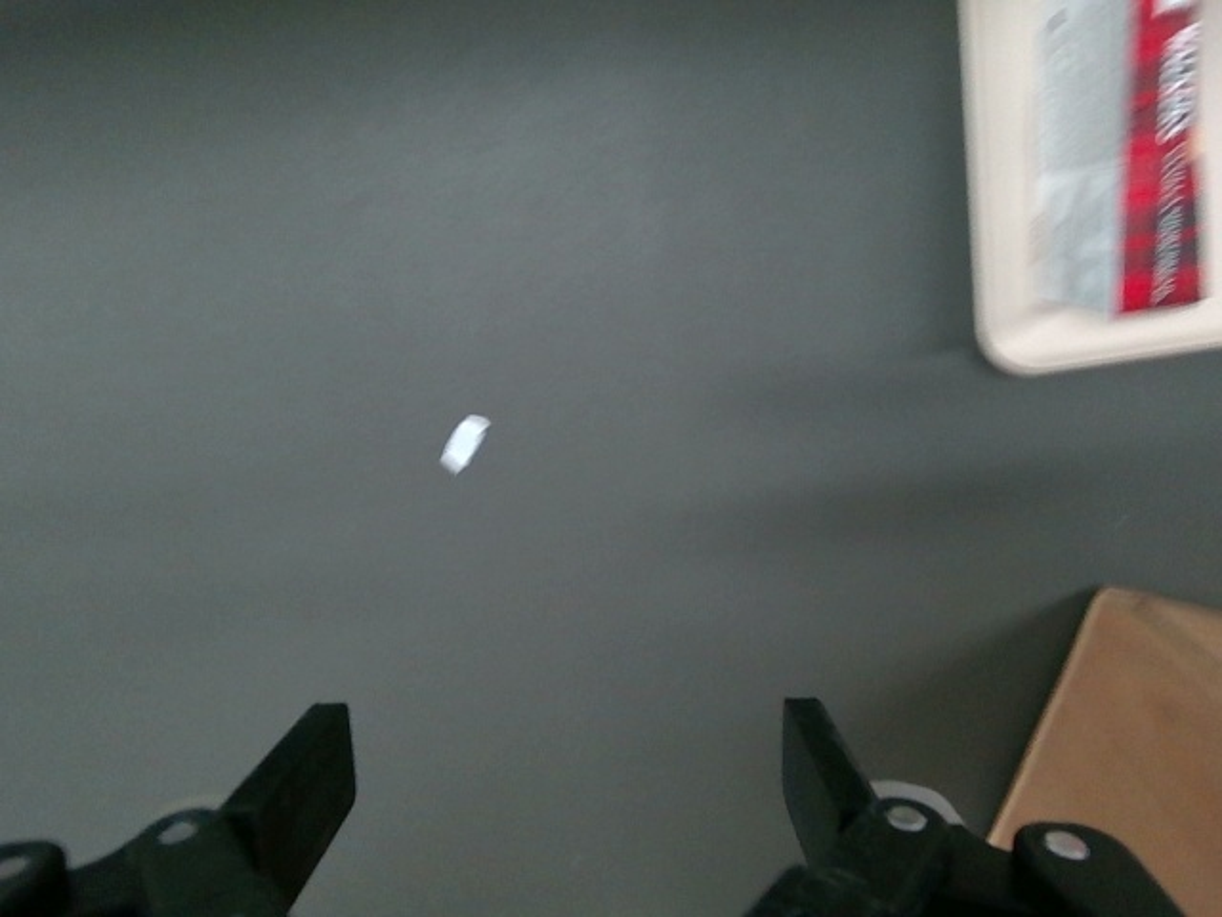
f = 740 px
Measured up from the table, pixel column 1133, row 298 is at 9.3 centimetres.
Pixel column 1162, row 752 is 11.3 centimetres above the table.
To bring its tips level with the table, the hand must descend 35.1 centimetres.
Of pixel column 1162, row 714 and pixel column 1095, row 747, pixel column 1095, row 747 is lower.
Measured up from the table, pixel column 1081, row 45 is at 3.2 centimetres.
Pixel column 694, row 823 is 0.0 centimetres above the table.
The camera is 49.0 centimetres above the table.
